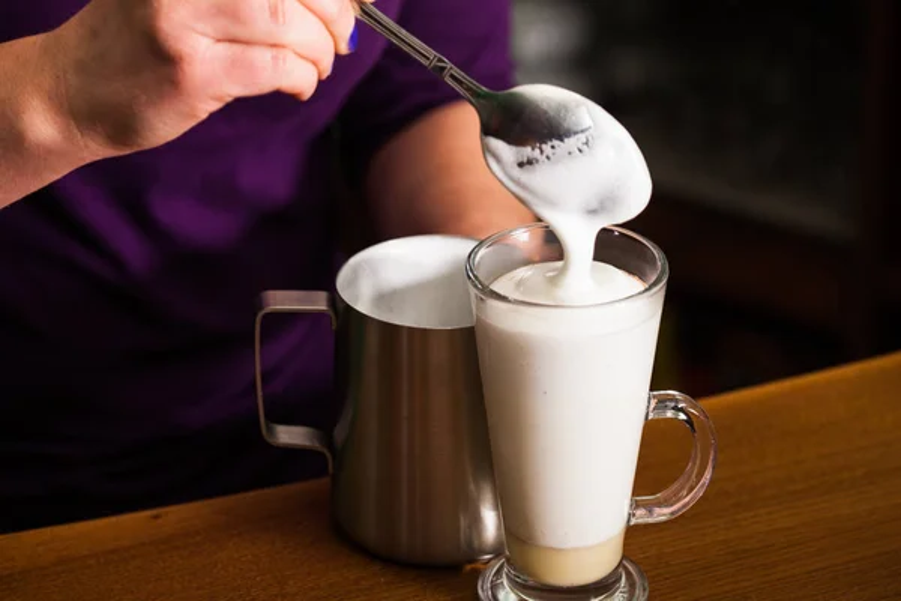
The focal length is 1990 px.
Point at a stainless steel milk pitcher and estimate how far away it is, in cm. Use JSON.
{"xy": [403, 410], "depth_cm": 78.9}
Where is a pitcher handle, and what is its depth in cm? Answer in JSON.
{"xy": [283, 428], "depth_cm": 83.7}
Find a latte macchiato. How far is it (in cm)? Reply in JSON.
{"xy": [566, 415], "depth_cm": 74.6}
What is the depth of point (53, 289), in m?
0.950
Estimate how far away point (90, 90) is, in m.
0.783
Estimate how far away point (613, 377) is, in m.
0.743
